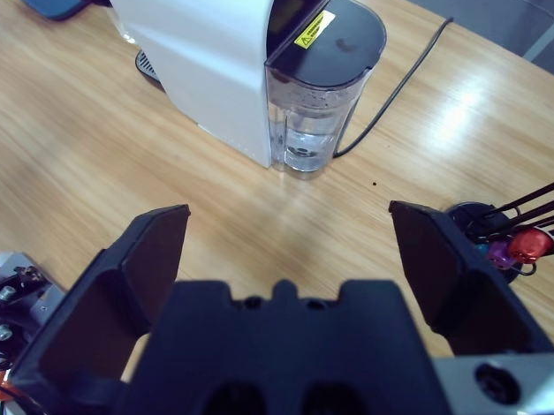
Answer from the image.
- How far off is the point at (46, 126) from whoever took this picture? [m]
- Somewhere near 0.389 m.
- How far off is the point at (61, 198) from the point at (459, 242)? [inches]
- Estimated: 17.2 in.
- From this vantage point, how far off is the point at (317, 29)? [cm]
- The camera is 21.8 cm from the point at (317, 29).
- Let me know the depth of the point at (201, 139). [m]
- About 0.379 m from the camera.
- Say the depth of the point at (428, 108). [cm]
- Maybe 39.3 cm.
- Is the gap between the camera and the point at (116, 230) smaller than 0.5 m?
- Yes
